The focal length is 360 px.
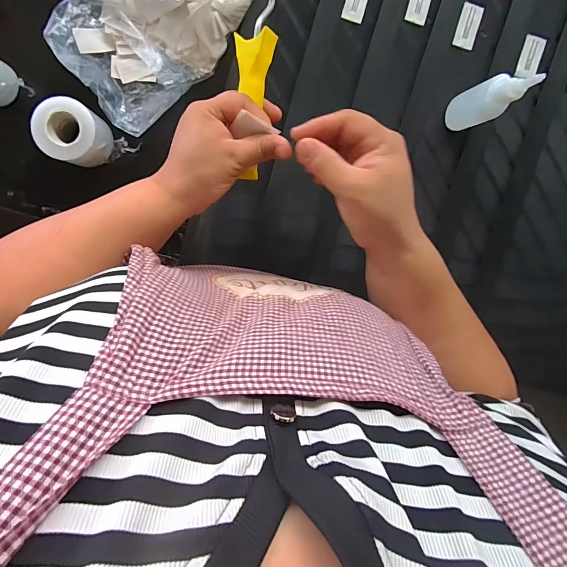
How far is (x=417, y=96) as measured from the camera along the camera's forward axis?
0.432 meters

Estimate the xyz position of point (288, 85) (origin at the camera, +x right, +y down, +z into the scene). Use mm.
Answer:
(5, -243, 415)

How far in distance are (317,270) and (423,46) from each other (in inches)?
12.02

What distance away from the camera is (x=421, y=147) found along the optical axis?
0.451 metres

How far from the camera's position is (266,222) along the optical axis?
1.432 feet

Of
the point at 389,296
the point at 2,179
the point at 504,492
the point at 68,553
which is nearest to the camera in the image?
the point at 68,553

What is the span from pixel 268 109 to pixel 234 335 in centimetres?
22.8

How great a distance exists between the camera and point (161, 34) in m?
0.370

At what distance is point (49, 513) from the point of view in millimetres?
138

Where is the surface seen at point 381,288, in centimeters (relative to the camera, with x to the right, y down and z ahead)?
(9.0, 0.2, 34.1)

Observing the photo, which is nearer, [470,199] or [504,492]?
[504,492]

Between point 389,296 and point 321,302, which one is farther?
point 389,296

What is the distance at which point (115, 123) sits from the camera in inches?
15.06

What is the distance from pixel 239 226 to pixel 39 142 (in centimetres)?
23.2

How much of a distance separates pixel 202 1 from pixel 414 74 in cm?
26.4

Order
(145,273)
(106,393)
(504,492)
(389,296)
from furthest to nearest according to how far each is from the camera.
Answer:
1. (389,296)
2. (145,273)
3. (504,492)
4. (106,393)

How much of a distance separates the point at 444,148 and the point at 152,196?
0.367 meters

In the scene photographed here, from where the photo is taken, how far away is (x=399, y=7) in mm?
419

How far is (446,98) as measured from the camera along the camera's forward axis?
0.441m

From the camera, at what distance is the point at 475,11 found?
426 mm

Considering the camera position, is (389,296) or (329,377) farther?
(389,296)

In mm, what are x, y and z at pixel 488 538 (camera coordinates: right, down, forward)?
(94, 117, 184)

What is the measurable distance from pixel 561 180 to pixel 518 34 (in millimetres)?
191
